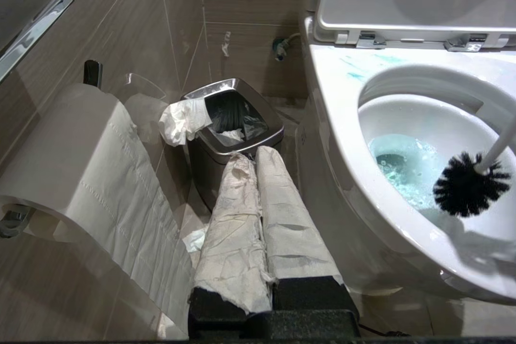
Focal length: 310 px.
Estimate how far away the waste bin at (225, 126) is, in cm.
72.3
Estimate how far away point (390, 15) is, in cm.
56.8
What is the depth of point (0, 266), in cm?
26.4
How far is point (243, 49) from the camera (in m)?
1.060
